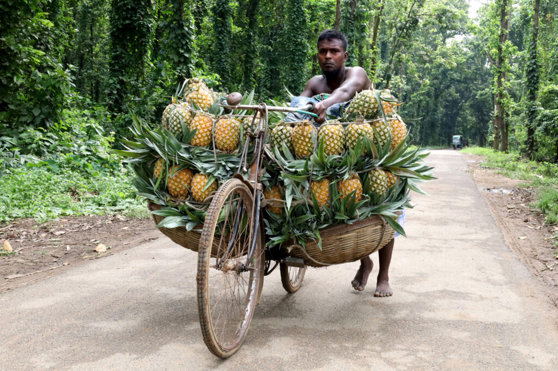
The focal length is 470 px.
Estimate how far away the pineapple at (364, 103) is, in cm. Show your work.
Edge pixels: (346, 109), (379, 109)
Real size ≈ 24.1 cm
Size in the image = 379 − 346 = 33 px
Distance from the camera = focal length × real size / size in the image = 470 × 24.1 / 33 = 343.2 cm
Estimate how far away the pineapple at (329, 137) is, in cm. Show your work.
Edge pixels: (330, 123), (330, 155)
Real size ≈ 22.7 cm
Size in the image = 155 − 123 = 32 px
Distance from the camera = focal length × real size / size in the image = 470 × 22.7 / 32 = 333.4 cm
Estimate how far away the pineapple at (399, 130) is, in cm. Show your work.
Edge pixels: (395, 114), (397, 145)
Real size ≈ 22.6 cm
Size in the image = √((397 − 395)² + (145 − 114)²) = 31 px
Distance from the camera = focal length × real size / size in the image = 470 × 22.6 / 31 = 342.6 cm
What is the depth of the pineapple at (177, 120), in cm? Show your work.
Edge pixels: (175, 104), (175, 135)
Real size ≈ 23.1 cm
Size in the image = 135 − 104 = 31 px
Distance from the camera = focal length × real size / size in the image = 470 × 23.1 / 31 = 350.2 cm
